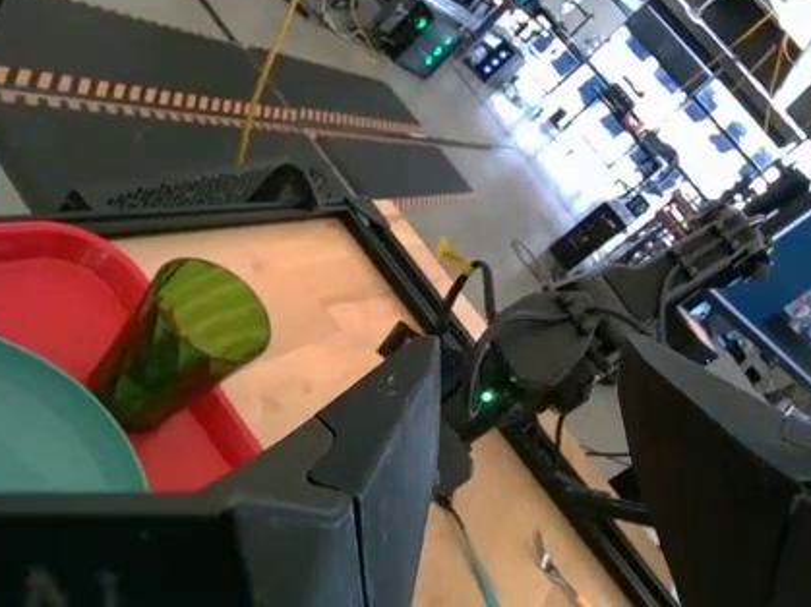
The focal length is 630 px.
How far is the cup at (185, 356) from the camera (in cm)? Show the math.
Real span: about 7.3 cm
Edge pixels: (146, 299), (207, 389)
Span in the image = sqrt((207 - 146)^2 + (389 - 299)^2) = 109 px
Depth = focal length * real span / span in the image = 630 * 7.3 / 109 = 42.2 cm
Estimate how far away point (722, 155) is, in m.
4.802
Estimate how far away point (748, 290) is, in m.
1.132
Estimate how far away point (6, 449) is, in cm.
36.4
